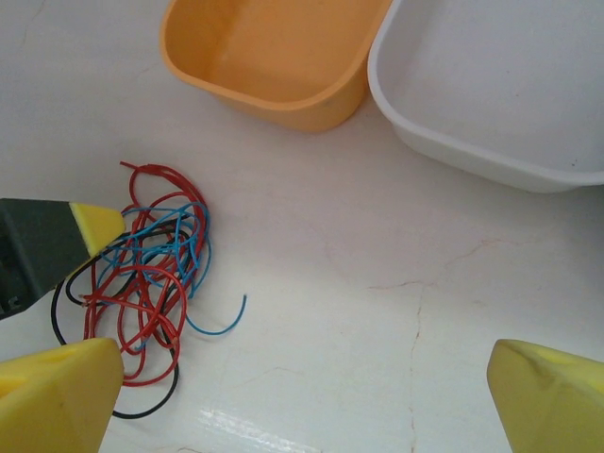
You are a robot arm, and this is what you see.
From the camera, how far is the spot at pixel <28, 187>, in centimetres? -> 37.8 cm
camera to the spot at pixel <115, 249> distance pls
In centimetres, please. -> 32.4 cm
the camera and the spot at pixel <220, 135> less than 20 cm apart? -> No
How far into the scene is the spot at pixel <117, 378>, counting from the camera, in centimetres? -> 9.3 cm
